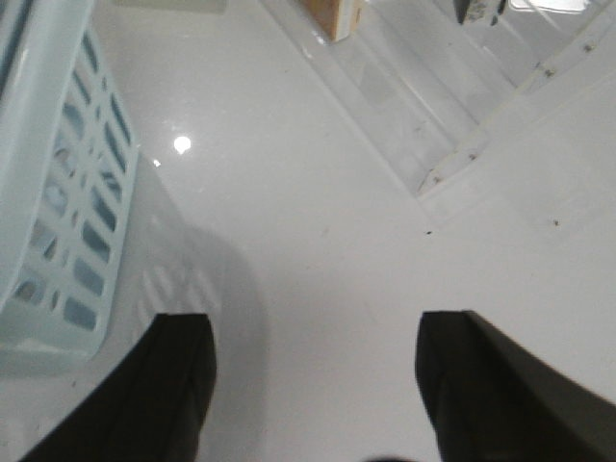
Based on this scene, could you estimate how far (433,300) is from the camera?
0.31m

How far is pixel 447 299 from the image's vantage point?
308 millimetres

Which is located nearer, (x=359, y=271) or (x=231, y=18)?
(x=359, y=271)

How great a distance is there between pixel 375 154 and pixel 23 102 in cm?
24.6

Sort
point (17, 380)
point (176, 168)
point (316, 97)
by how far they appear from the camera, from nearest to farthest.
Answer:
point (17, 380)
point (176, 168)
point (316, 97)

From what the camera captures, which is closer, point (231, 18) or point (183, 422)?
point (183, 422)

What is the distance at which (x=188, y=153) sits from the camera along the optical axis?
34.3 centimetres

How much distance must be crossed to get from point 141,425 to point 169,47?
35.5 cm

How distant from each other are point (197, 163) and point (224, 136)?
0.095 ft

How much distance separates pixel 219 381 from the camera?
28.8cm

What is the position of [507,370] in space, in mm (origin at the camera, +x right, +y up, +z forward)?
(37, -28, 88)

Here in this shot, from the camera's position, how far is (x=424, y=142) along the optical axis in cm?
35.1

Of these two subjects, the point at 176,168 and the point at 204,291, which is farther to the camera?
the point at 176,168

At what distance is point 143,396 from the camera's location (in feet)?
0.28

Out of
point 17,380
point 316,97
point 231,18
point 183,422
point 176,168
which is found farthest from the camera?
point 231,18

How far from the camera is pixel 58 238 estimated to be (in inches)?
8.19

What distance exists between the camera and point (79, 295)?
23.7cm

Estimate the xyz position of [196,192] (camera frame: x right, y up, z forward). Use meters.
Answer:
(-0.076, 0.019, 0.332)

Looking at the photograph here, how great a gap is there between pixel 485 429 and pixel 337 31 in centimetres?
33.7

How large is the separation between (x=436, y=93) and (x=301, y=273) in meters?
0.18

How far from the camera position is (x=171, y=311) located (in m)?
0.30

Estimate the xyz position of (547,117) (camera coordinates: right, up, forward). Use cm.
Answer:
(18.2, 7.7, 36.0)

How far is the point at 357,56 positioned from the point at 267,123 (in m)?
0.10
